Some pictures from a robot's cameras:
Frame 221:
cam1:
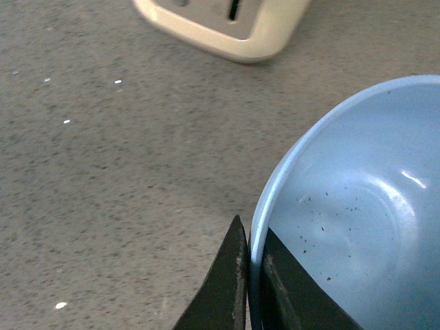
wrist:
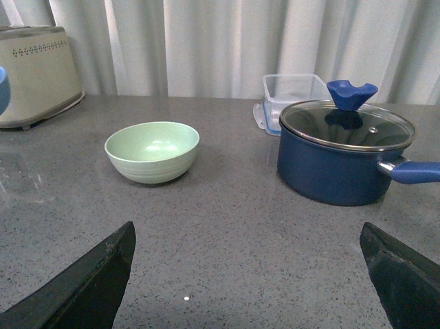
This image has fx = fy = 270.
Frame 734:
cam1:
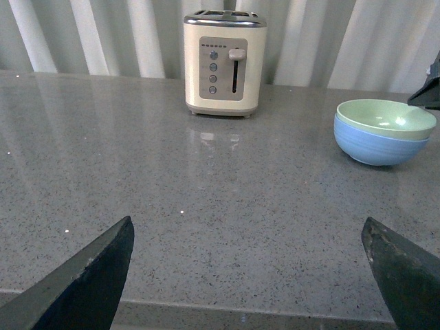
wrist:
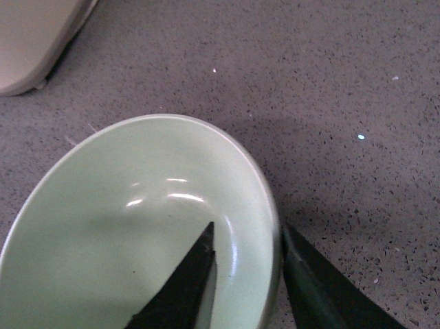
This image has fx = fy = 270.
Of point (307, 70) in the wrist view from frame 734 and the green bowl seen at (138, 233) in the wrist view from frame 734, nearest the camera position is the green bowl seen at (138, 233) in the wrist view from frame 734.
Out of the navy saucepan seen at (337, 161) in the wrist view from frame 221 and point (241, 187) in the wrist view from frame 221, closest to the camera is the navy saucepan seen at (337, 161) in the wrist view from frame 221.
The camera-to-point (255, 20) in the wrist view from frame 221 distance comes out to sixty-five centimetres.
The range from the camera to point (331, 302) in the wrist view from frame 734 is seven centimetres.
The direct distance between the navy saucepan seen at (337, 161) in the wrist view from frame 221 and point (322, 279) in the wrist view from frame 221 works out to thirteen centimetres.
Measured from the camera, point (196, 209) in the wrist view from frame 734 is sixteen centimetres away.
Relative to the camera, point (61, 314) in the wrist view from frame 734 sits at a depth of fourteen centimetres.
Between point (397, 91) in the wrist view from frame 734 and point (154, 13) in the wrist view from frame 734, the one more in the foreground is point (397, 91) in the wrist view from frame 734.
